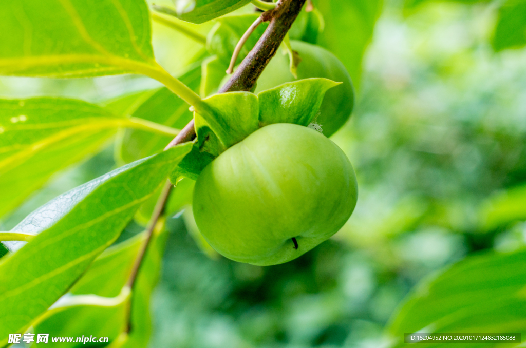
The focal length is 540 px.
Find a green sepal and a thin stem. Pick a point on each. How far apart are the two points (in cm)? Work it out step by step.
Green sepal: pixel (293, 101), depth ≈ 15.1 cm
Thin stem: pixel (147, 241), depth ≈ 21.6 cm
Difference across the image ≈ 7.2 cm
Depth difference = 21.6 - 15.1 = 6.5 cm
Total distance = √(difference across the image² + depth difference²) = √(7.2² + 6.5²) = 9.7 cm
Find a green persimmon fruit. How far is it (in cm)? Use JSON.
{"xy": [275, 194], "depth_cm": 13.7}
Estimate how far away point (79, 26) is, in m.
0.139
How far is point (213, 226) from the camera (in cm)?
14.5
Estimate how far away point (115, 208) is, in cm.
14.3
